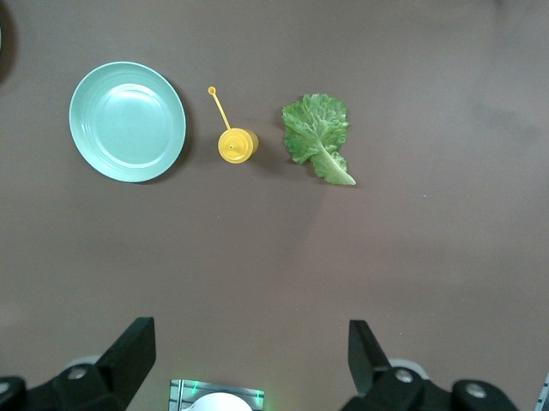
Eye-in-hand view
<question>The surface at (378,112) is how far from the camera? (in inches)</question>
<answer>Looks like 22.7 in.</answer>
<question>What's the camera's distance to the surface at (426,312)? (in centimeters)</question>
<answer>It's roughly 65.0 cm from the lens.</answer>
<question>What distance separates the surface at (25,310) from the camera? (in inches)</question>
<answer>It's roughly 25.8 in from the lens.</answer>
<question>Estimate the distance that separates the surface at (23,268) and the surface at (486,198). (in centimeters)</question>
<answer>Approximately 88.9 cm.</answer>
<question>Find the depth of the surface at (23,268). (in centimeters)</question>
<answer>Maybe 63.9 cm.</answer>
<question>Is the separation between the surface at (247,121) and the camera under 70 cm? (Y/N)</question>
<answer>Y</answer>
